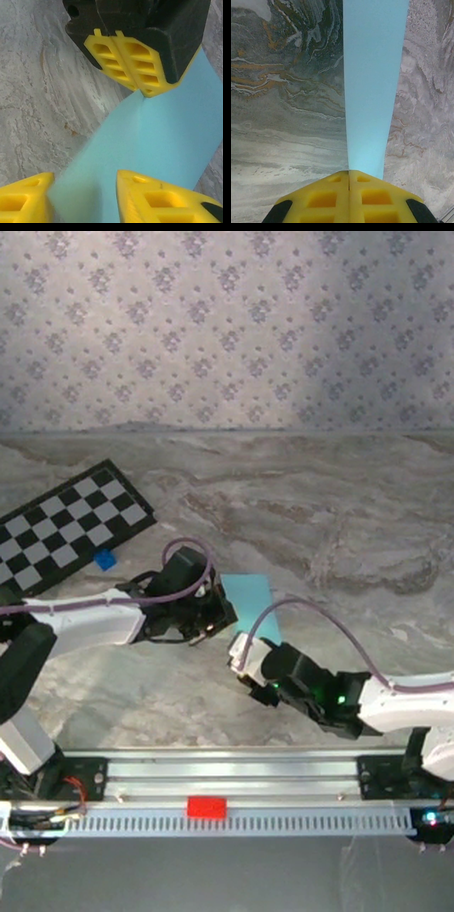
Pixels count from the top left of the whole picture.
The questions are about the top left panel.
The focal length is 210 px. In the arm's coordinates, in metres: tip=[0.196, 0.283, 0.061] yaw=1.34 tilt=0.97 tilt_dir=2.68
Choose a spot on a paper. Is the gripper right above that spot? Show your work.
Paper: pixel (169, 144)
Where the gripper would land: (63, 191)
Offset right in the picture: about 0.076 m
Offset up in the picture: about 0.031 m
Picture right, in the arm's axes = (cos(yaw), sin(yaw)) = (cos(1.34), sin(1.34)) = (0.229, 0.973)
Picture up, in the arm's axes = (-sin(yaw), cos(yaw)) = (-0.973, 0.229)
Move = offset right * picture right + offset up * picture up = 0.076 * (0.229, 0.973) + 0.031 * (-0.973, 0.229) = (-0.013, 0.081) m
Goal = tip + move = (0.196, 0.283) + (-0.013, 0.081) = (0.183, 0.364) m
Length of the move = sqrt((-0.013)^2 + 0.081^2) = 0.082 m
Lined up (within 0.02 m)? 0.082 >= 0.02, so no
